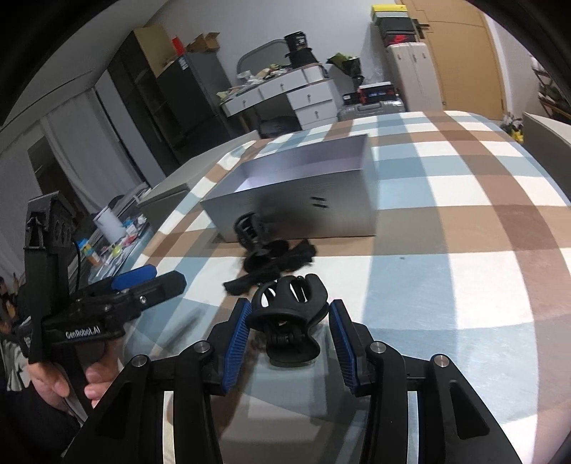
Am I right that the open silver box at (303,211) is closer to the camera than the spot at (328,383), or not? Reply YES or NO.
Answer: NO
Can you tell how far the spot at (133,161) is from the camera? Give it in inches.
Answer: The depth is 95 in.
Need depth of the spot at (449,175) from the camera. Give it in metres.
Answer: The camera is 0.20 m from the spot at (449,175).
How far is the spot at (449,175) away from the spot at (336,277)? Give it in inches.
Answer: They're about 7 in apart.
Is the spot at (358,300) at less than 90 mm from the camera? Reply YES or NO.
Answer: NO
